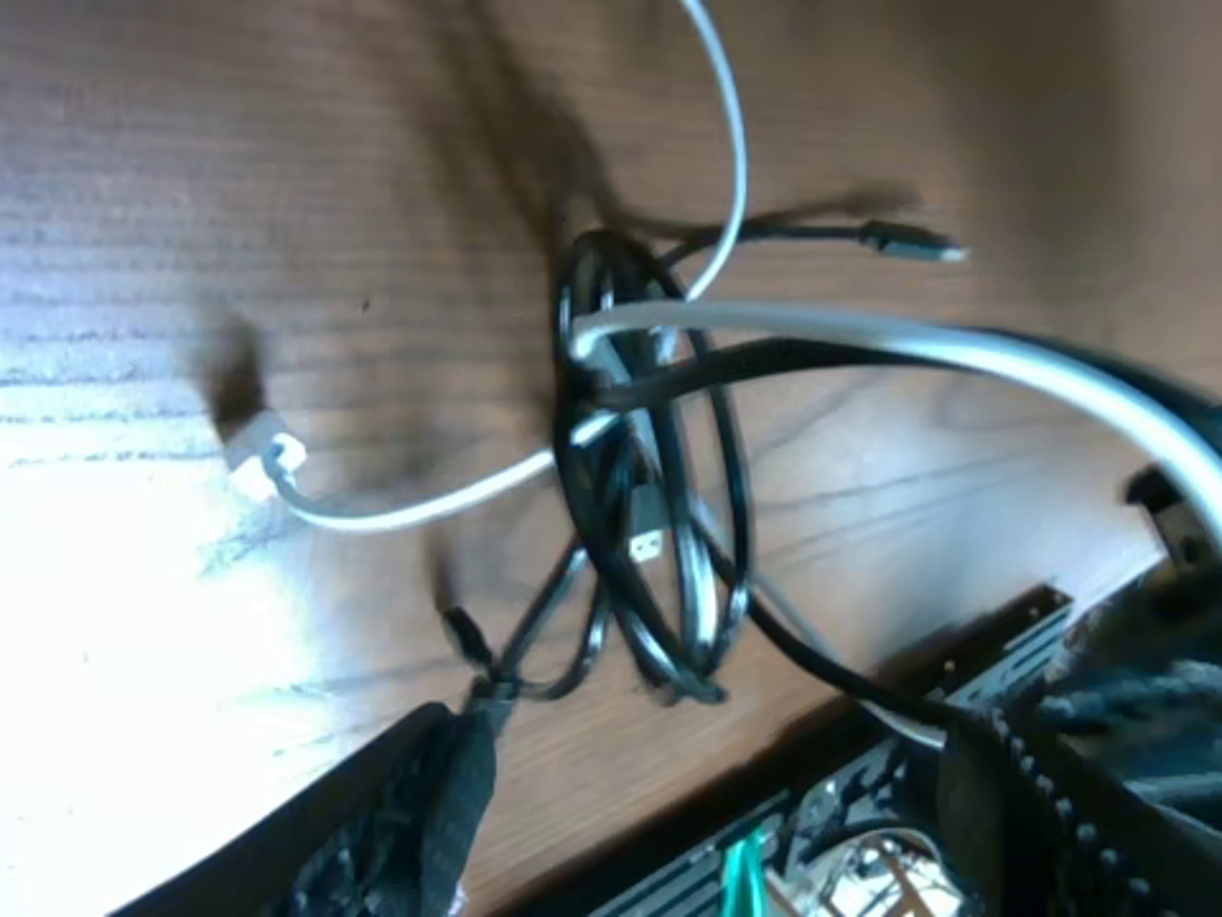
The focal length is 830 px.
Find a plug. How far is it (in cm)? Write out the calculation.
Position in the image: (260, 436)
Endpoints: (232, 482), (291, 433)
Apparent size = √((291 − 232)² + (482 − 433)²) = 77 px
Actual size ≈ 1.7 cm
Distance from the camera = focal length × actual size ÷ apparent size = 830 × 1.7 ÷ 77 = 18.3 cm
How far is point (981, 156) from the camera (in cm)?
33.5
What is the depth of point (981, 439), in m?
0.44
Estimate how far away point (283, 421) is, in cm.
19.0
